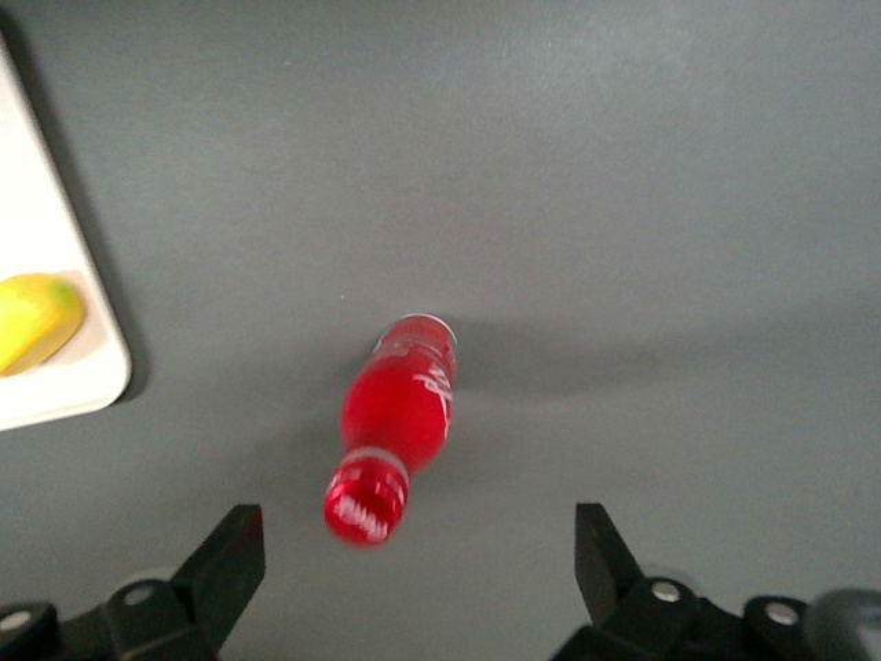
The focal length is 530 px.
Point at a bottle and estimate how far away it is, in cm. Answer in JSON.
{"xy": [395, 412], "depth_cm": 21.0}
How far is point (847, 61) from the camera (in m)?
0.297
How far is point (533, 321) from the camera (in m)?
0.339
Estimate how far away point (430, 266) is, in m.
0.331
